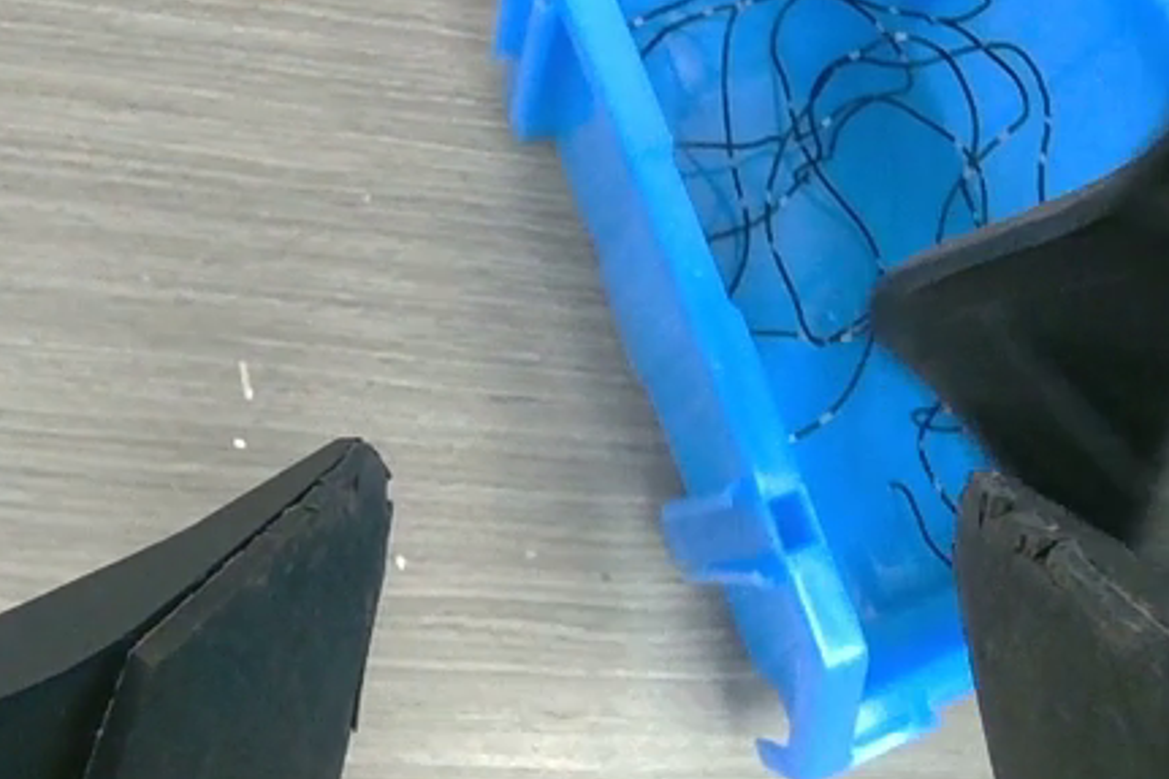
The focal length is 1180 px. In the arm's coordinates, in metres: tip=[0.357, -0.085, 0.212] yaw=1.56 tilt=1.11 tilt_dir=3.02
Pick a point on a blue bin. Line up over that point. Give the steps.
Blue bin: at (855, 42)
Where the gripper would land: (525, 561)
Offset right in the image ~ 0.099 m
Offset up in the image ~ 0.167 m
Image right, in the arm's axes = (cos(yaw), sin(yaw)) = (cos(1.56), sin(1.56)) = (0.011, 1.000)
Image up, in the arm's axes = (-sin(yaw), cos(yaw)) = (-1.000, 0.011)
Move = offset right * image right + offset up * image up = 0.099 * (0.011, 1.000) + 0.167 * (-1.000, 0.011) = (-0.166, 0.101) m
Goal = tip + move = (0.357, -0.085) + (-0.166, 0.101) = (0.191, 0.016) m
Length of the move = sqrt((-0.166)**2 + 0.101**2) = 0.194 m
Lined up already (within 0.02 m)? 0.194 >= 0.02, so no
